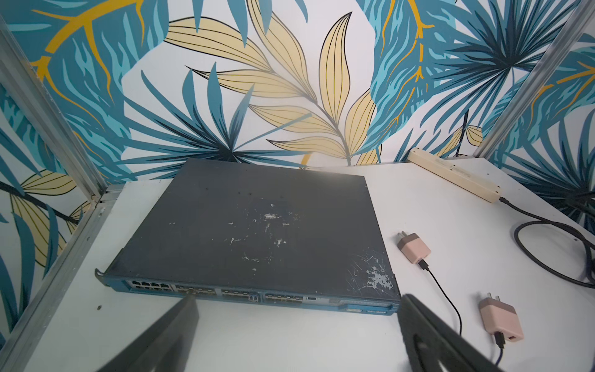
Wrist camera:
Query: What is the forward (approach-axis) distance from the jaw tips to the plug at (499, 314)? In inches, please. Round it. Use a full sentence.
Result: Depth-wise, along the approach, the plug at (499, 314) lies in front of the fingers by 6 in.
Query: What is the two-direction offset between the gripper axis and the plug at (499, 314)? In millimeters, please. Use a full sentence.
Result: The alignment correction needed for the plug at (499, 314) in the gripper's own frame is 324 mm right and 235 mm down.
